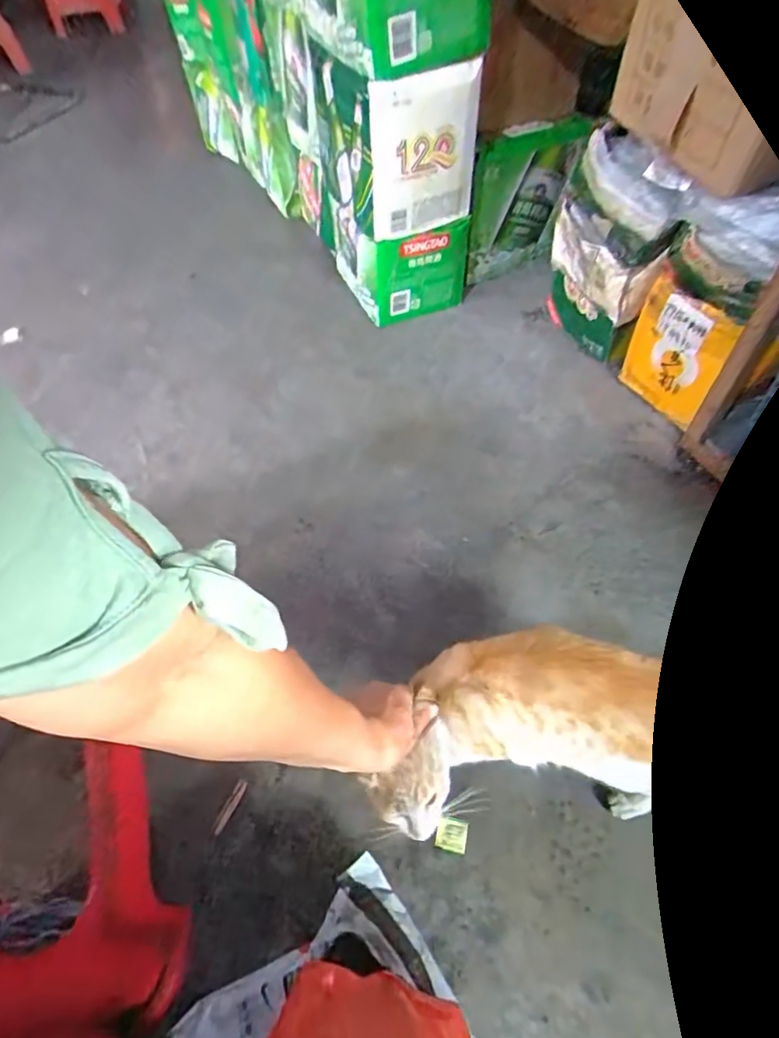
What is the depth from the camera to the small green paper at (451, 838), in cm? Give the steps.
Opposite edges: (456, 818), (447, 852)
Physical size across the view ~ 4.2 cm
Size in the image = sqrt((456 - 447)**2 + (852 - 818)**2) = 35 px
Focal length ~ 530 px
Distance from the camera = focal length * physical size / size in the image = 530 * 4.2 / 35 = 63.6 cm
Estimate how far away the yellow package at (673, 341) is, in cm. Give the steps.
Opposite edges: (703, 302), (645, 402)
Physical size across the view ~ 21.3 cm
Size in the image = sqrt((703 - 645)**2 + (402 - 302)**2) = 116 px
Distance from the camera = focal length * physical size / size in the image = 530 * 21.3 / 116 = 97.3 cm
